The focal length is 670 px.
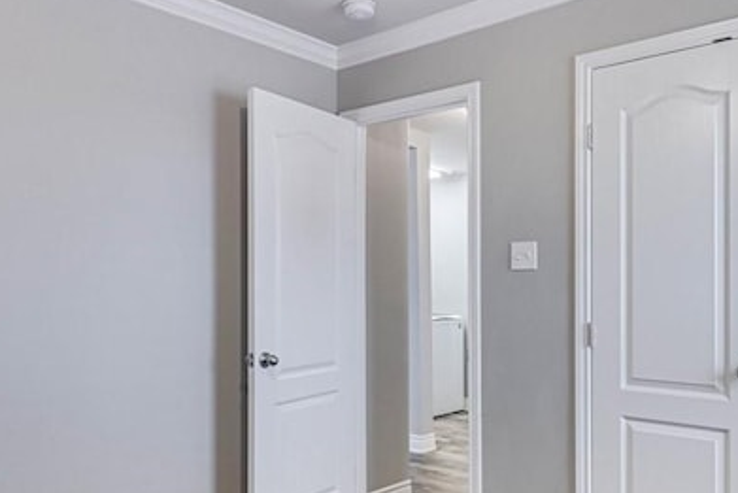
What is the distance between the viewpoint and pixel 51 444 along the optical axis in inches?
96.1

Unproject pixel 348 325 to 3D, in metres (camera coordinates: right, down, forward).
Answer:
(-0.10, 0.40, 3.34)

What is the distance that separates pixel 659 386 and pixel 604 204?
709 mm

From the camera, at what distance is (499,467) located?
2.80m

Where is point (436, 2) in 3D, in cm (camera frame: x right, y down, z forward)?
(30, -105, 299)

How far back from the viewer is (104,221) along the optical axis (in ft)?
8.69

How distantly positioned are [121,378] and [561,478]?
1795 millimetres

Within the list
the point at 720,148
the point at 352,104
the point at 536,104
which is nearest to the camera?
the point at 720,148

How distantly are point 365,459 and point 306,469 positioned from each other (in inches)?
19.6

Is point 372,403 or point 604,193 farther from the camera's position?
point 372,403

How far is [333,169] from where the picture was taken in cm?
329

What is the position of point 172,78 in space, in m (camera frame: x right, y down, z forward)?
(-0.81, -0.69, 2.91)

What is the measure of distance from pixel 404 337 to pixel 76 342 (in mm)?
1892

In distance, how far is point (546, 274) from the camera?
2709 mm

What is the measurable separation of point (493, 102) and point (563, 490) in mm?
1649

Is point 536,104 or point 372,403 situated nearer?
point 536,104

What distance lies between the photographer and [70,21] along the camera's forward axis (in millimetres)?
2614

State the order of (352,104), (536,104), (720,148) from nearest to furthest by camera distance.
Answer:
1. (720,148)
2. (536,104)
3. (352,104)

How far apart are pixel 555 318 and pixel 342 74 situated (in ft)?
5.78

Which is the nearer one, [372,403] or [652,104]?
[652,104]

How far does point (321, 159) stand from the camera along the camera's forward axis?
323 centimetres

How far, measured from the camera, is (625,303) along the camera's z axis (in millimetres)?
2479

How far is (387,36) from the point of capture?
333 centimetres
